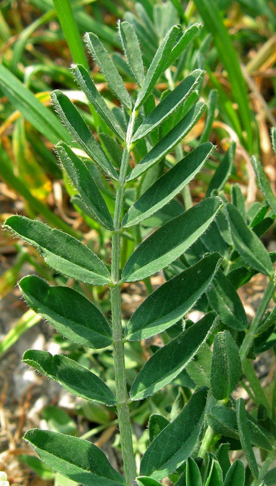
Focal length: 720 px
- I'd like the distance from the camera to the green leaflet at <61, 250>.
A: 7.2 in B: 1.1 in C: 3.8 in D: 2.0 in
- C
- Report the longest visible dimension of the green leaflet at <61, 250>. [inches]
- 0.6 in.
